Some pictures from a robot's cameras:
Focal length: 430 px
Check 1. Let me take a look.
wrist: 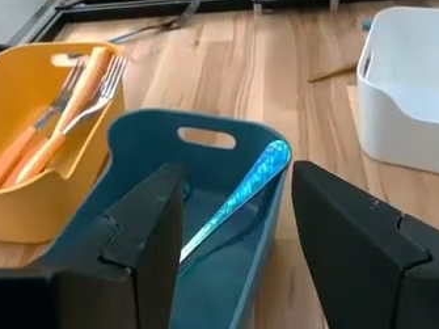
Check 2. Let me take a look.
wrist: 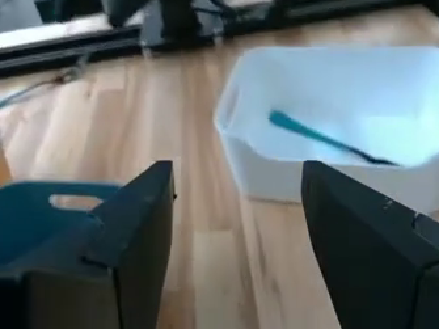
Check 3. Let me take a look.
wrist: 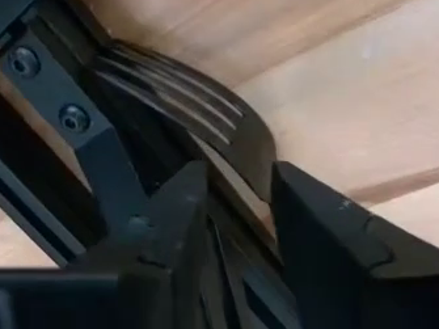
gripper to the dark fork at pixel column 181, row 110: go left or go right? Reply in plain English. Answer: Left, no doubt.
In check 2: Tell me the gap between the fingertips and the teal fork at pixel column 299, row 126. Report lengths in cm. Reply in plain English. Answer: 34.6cm away.
